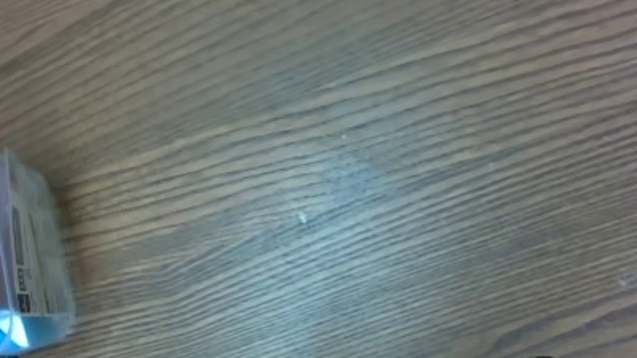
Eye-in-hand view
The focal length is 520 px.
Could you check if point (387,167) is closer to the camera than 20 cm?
No.
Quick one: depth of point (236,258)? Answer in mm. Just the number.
301
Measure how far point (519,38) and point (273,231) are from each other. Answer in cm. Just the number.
18.1
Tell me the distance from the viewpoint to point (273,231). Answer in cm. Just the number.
30.3
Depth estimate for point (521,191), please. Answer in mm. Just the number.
295
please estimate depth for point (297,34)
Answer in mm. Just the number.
329
